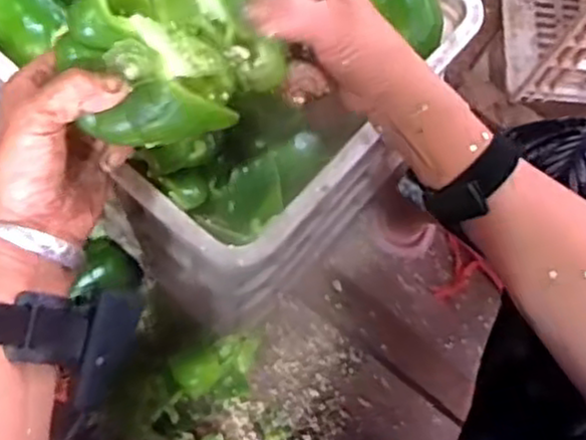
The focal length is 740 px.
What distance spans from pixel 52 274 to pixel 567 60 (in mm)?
671

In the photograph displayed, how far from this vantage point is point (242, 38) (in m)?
0.430

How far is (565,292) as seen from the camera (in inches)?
17.28

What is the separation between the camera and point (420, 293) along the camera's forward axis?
99.2cm

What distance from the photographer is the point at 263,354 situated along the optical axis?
952 millimetres

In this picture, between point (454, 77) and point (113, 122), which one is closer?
point (113, 122)

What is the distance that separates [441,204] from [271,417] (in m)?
0.524

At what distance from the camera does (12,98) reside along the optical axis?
404 mm

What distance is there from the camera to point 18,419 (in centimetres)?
38.5

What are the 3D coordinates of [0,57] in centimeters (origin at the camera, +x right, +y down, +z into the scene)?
(-25.0, -13.8, 61.0)

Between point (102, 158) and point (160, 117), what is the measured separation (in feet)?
0.211

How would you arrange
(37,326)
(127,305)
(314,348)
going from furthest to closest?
(314,348) → (127,305) → (37,326)

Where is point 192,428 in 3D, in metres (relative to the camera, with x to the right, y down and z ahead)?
(-0.121, 0.243, 0.917)

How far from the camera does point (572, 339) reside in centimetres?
44.3

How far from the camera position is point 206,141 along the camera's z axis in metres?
0.578

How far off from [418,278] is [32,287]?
0.673 meters

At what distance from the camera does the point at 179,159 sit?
1.858 feet

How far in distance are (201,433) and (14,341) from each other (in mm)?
564

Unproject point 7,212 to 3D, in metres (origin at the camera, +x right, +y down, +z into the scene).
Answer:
(-0.149, -0.005, 0.384)

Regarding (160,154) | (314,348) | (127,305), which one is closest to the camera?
(127,305)

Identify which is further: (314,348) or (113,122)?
(314,348)

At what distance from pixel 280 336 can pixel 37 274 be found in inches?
23.28

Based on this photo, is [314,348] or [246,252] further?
[314,348]
